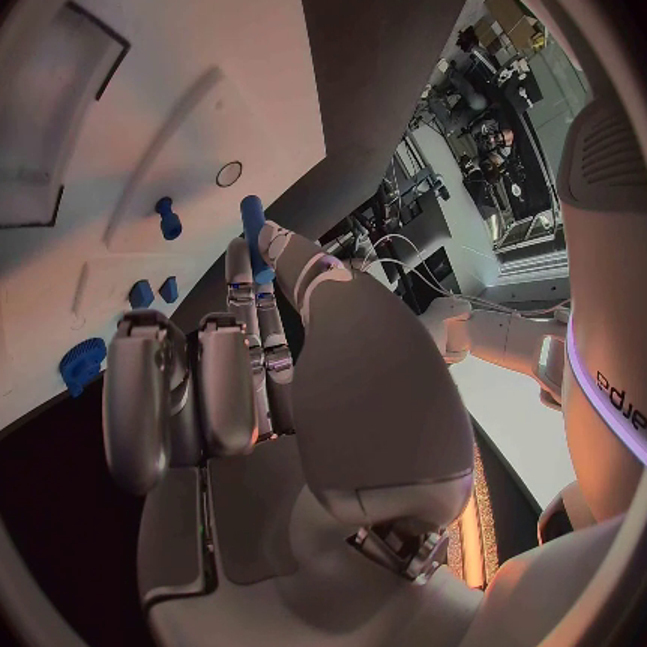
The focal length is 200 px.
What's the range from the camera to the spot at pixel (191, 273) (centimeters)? 21.6 centimeters.
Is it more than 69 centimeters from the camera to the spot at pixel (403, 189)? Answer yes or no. Yes.
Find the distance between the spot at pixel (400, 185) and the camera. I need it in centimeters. 121.8 centimeters.
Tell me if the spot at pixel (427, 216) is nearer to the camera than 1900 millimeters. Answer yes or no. Yes.
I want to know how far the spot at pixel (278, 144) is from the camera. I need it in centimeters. 14.0 centimeters.
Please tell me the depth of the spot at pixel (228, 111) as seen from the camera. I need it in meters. 0.082 meters.
